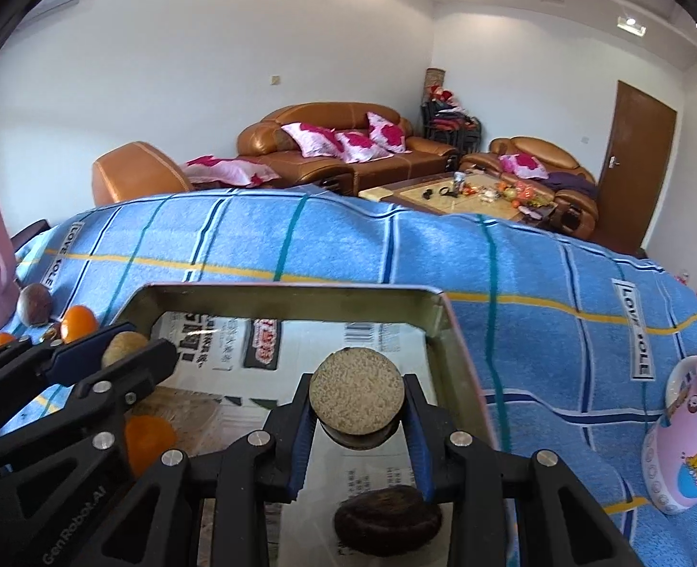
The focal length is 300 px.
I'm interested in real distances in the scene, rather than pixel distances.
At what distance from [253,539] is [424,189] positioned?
1622 millimetres

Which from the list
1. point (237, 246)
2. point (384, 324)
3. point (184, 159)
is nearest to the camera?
point (384, 324)

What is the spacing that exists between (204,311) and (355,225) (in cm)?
12.8

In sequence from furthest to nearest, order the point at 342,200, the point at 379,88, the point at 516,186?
the point at 379,88 → the point at 516,186 → the point at 342,200

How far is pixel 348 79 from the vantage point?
257.4 centimetres

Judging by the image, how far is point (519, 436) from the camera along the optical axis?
0.416 feet

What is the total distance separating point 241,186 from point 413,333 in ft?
4.036

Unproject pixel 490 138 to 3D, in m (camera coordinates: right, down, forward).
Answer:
(1.860, -1.968, 3.251)

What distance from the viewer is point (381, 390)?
0.096m

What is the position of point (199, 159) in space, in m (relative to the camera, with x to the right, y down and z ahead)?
(-0.910, -0.768, 1.523)

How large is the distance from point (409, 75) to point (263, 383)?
4.148 m

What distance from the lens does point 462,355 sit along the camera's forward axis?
0.128 metres

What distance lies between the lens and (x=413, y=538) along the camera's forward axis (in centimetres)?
7.2

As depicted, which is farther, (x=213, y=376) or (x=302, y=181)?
(x=302, y=181)

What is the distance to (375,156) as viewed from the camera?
2.238 metres

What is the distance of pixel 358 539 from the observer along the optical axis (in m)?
0.074

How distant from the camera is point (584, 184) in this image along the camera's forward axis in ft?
7.162

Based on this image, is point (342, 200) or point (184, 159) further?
point (184, 159)

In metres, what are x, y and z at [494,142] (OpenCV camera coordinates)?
(1.745, -1.751, 2.982)

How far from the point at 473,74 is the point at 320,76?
86.40 inches

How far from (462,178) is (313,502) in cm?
164.2

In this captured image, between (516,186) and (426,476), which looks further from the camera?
(516,186)

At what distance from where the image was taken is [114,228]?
0.802 ft
